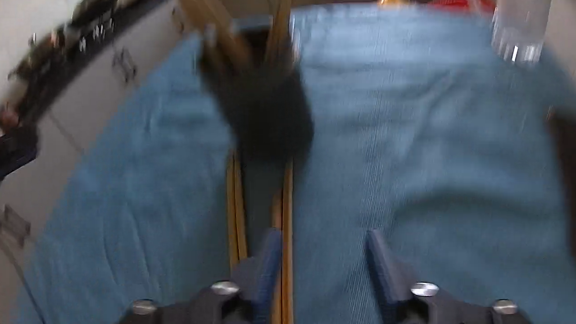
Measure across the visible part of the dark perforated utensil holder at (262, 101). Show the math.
True span ≈ 6.5 cm
Opposite edges: (216, 99), (302, 82)
Span in pixels = √((302 - 216)² + (99 - 82)²) = 88 px
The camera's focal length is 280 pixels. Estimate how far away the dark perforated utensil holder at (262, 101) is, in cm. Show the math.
Distance from the camera = focal length · true span / span in pixels = 280 · 6.5 / 88 = 20.7 cm
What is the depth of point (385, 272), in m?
0.087
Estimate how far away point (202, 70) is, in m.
0.181
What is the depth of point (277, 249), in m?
0.105
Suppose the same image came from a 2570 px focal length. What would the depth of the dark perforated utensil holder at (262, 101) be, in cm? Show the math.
Distance from the camera = focal length · true span / span in pixels = 2570 · 6.5 / 88 = 189.8 cm
